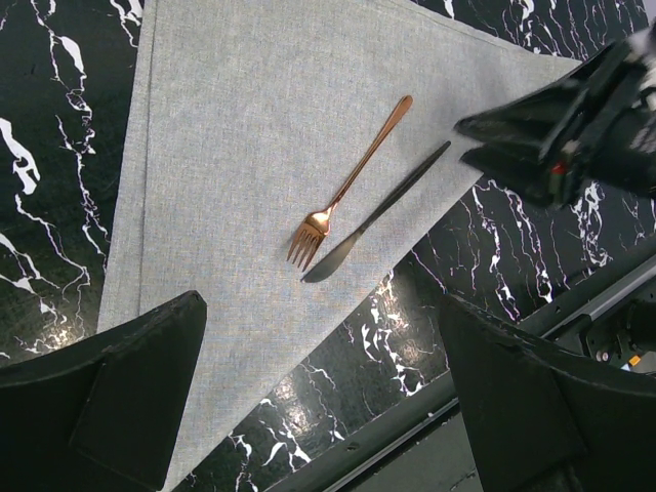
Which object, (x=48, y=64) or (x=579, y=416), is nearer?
(x=579, y=416)

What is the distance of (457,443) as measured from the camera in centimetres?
39.9

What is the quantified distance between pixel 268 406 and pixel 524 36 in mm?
504

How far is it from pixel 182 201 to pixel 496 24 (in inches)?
16.20

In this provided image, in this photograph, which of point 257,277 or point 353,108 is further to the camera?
point 353,108

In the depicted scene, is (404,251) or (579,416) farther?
(404,251)

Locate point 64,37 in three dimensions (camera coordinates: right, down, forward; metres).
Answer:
(-0.188, -0.151, 0.280)

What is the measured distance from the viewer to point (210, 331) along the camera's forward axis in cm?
30.7

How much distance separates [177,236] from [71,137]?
9.9 centimetres

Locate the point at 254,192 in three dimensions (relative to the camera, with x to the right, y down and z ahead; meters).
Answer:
(-0.061, -0.047, 0.329)

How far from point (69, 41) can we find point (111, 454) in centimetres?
30.4

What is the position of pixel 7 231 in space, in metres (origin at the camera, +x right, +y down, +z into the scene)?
(-0.212, -0.012, 0.260)

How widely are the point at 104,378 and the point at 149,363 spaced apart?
22mm

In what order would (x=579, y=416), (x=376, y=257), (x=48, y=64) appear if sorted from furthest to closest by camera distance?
(x=376, y=257)
(x=48, y=64)
(x=579, y=416)

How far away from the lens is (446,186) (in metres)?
0.408

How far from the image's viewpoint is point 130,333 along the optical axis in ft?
0.342

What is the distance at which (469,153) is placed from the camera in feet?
1.208

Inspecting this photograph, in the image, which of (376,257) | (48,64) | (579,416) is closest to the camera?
(579,416)

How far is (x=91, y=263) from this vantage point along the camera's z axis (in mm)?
279

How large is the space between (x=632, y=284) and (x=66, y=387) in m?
0.651

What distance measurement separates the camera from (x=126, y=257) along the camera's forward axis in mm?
287

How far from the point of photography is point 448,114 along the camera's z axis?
41.9 cm

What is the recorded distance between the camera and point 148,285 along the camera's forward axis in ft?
0.956
